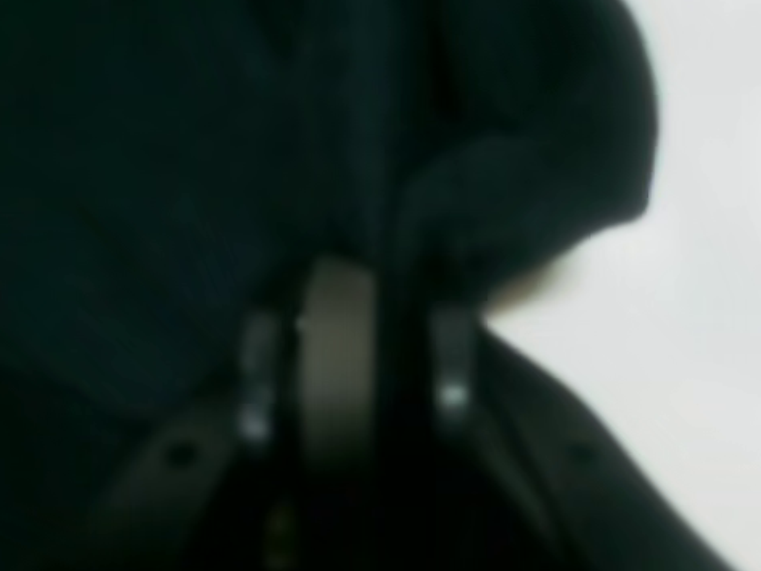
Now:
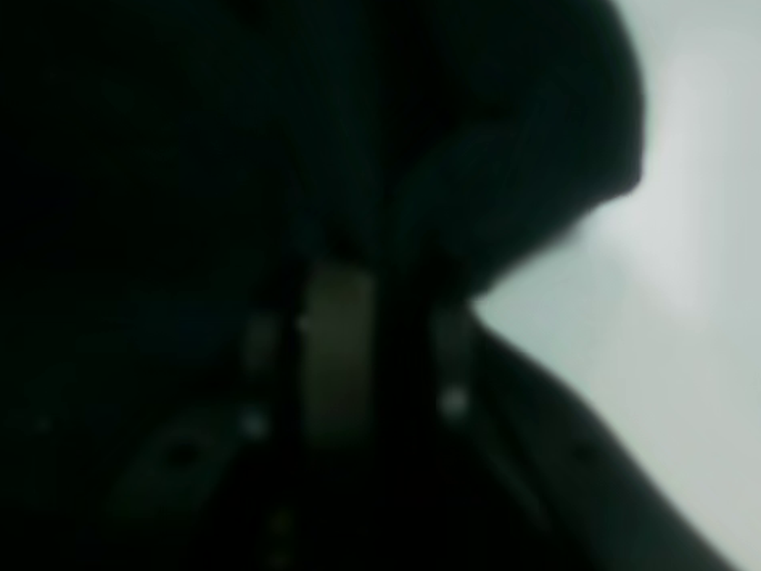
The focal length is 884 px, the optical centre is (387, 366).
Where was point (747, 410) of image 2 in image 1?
[649, 373]
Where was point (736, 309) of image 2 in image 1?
[631, 286]
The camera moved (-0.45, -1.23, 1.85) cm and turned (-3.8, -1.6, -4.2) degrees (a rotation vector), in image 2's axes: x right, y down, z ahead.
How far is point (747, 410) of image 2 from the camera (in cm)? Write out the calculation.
In image 1: (649, 373)
Lens distortion: small
Without the rotation = (649, 373) rotated by (3.8, 1.6, 4.2) degrees = (677, 334)
Disparity in y = 334 - 410 = -76 px
Pixels from centre = 334 - 366 = -32 px
Depth = (focal length * move down - pixels from centre * move ahead) / disparity = (884 * (-1.23) - (-32) * 1.85) / (-76) = (-1087.32 - (-59.2)) / (-76) = -1028.12 / (-76) = 13.5 cm
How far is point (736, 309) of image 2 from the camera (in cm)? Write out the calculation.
In image 1: (631, 286)
Lens distortion: small
Without the rotation = (631, 286) rotated by (3.8, 1.6, 4.2) degrees = (667, 245)
Disparity in x = 667 - 736 = -69 px
Pixels from centre = 667 - 387 = 280 px
Depth = (focal length * move right - pixels from centre * move ahead) / disparity = (884 * (-0.45) - 280 * 1.85) / (-69) = (-397.8 - 518) / (-69) = -915.8 / (-69) = 13.3 cm
